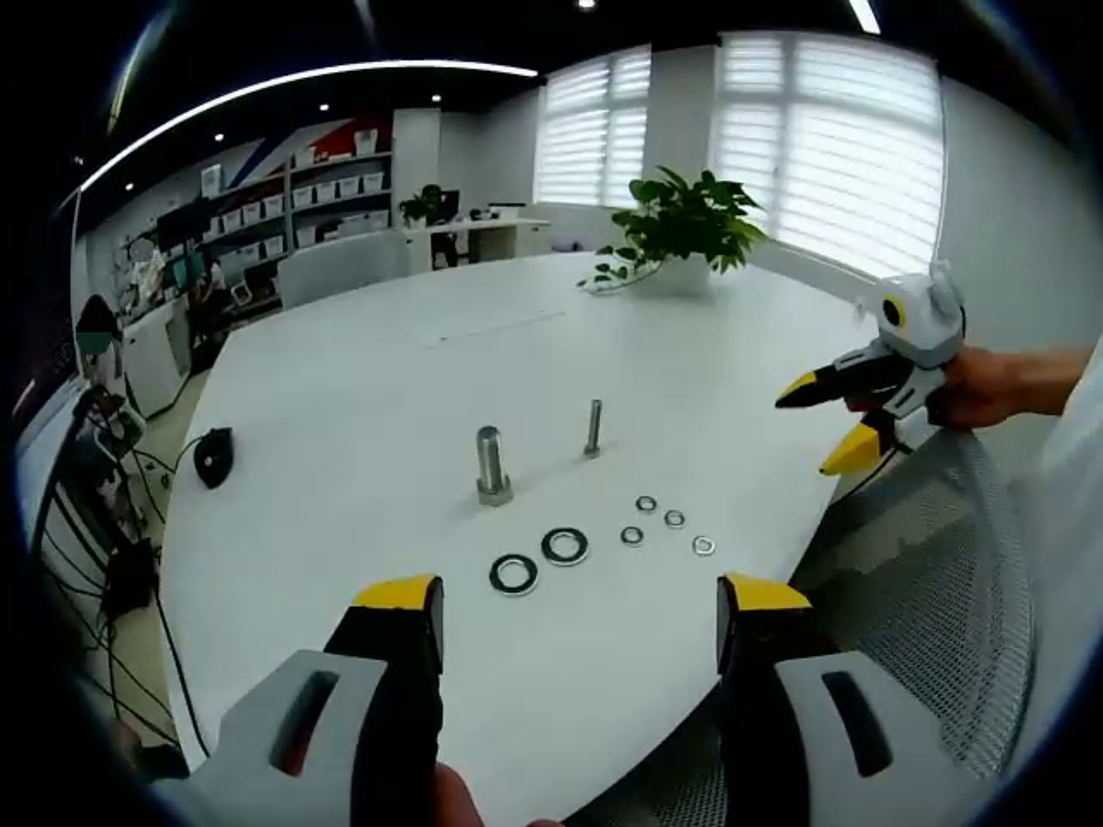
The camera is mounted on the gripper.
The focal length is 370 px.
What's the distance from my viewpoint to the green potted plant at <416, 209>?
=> approximately 251.1 cm
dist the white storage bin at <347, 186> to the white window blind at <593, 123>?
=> approximately 293.2 cm
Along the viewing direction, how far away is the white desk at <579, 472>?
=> approximately 35.2 cm
